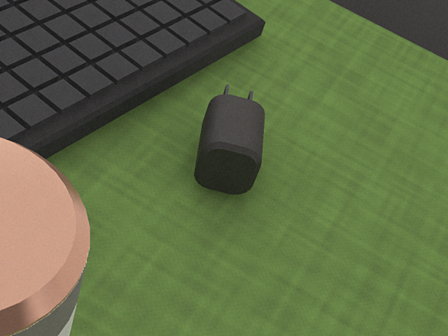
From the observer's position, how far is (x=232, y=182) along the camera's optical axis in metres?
0.383

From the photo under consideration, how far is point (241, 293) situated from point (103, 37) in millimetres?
160

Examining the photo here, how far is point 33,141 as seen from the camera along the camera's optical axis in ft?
1.192

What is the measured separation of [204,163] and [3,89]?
0.100 m

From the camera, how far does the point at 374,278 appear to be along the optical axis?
379mm

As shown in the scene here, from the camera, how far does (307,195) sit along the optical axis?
406mm

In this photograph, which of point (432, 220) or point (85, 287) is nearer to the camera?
point (85, 287)

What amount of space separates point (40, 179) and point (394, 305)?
216 millimetres

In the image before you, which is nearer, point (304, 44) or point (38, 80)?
point (38, 80)

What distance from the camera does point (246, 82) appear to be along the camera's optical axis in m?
0.458

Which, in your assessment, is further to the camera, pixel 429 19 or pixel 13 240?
pixel 429 19

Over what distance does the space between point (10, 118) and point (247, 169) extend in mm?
111

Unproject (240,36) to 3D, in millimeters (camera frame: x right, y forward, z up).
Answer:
(10, 467, 76)

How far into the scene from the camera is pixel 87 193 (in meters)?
0.369

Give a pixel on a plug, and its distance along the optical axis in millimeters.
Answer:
(230, 144), 370 millimeters

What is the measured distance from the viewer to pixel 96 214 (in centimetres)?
36.1

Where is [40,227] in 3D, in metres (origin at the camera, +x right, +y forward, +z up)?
(-0.044, 0.193, -0.014)

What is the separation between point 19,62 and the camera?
39.6 centimetres
